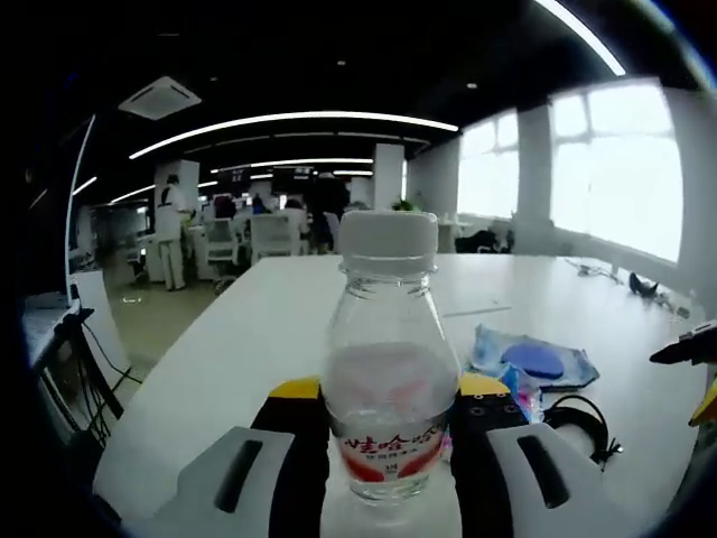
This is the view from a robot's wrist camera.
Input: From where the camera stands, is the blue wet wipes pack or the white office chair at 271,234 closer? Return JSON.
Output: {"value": "blue wet wipes pack"}
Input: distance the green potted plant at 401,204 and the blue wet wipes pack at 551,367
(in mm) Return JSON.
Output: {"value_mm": 3559}
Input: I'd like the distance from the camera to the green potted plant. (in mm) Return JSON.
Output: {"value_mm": 3609}
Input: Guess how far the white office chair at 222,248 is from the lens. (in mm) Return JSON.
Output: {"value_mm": 2390}
